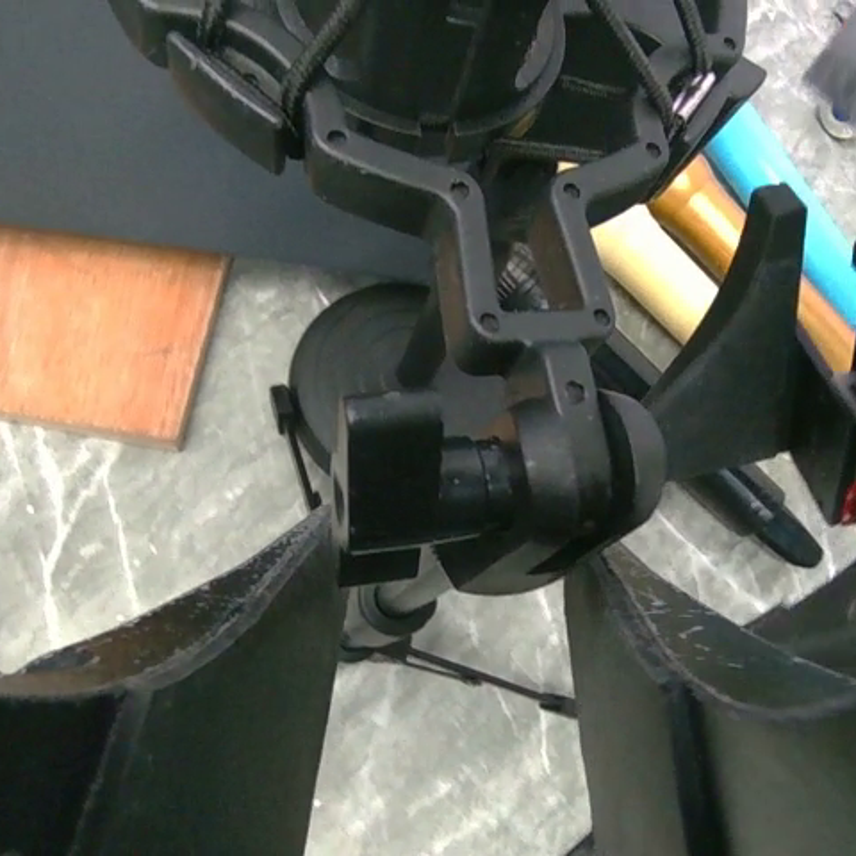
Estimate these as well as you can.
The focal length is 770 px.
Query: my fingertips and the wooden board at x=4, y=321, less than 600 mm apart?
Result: yes
